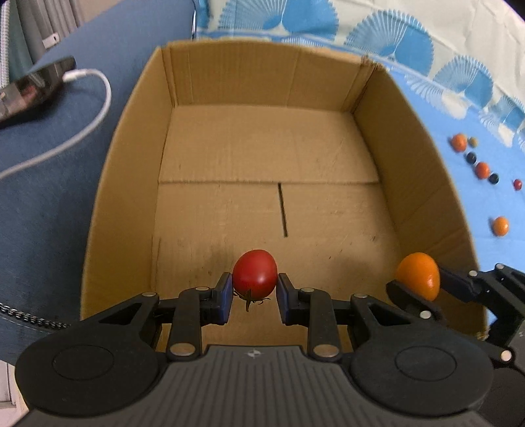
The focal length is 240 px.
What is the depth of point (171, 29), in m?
0.294
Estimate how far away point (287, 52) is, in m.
0.244
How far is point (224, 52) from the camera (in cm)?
24.0
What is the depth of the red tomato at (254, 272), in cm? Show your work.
Real size ~ 3.2 cm
Endpoints: (254, 249), (254, 300)
Apparent size = 300 - 249 = 51 px
Distance = focal length * real size / apparent size = 240 * 3.2 / 51 = 15.1 cm
